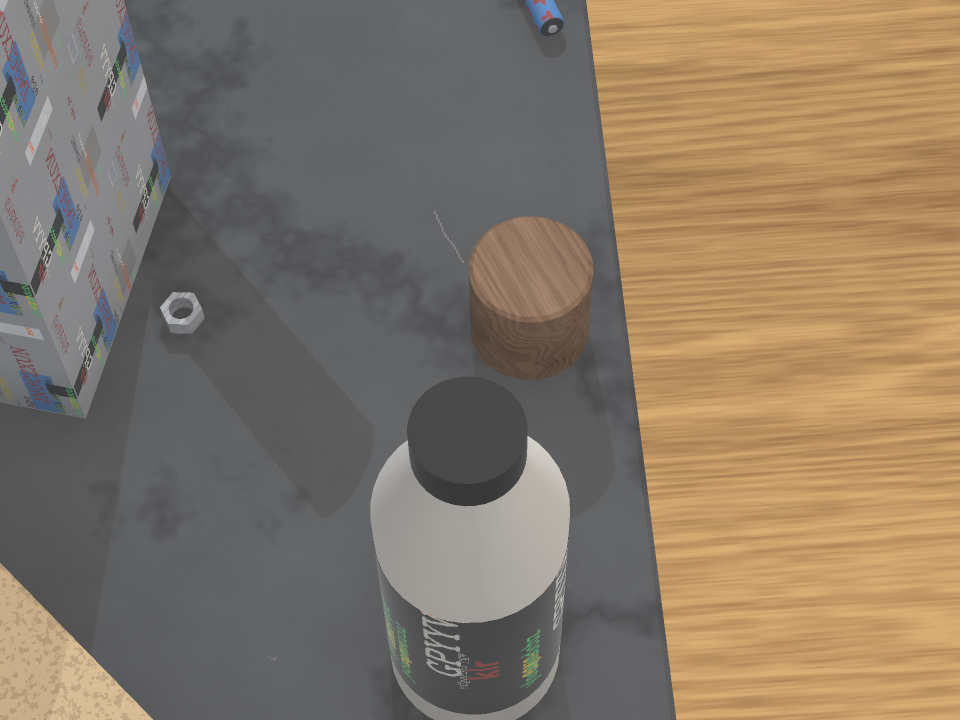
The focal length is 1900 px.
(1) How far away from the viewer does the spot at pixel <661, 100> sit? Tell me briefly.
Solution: The depth is 67.1 inches.
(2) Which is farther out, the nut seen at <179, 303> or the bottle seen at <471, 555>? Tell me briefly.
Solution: The nut.
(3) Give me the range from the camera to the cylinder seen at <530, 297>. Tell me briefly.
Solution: 24.5 inches, roughly.
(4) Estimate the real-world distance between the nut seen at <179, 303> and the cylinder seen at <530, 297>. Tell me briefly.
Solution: Best guess: 5.1 inches.
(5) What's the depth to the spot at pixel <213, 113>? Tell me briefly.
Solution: Maybe 28.0 inches.
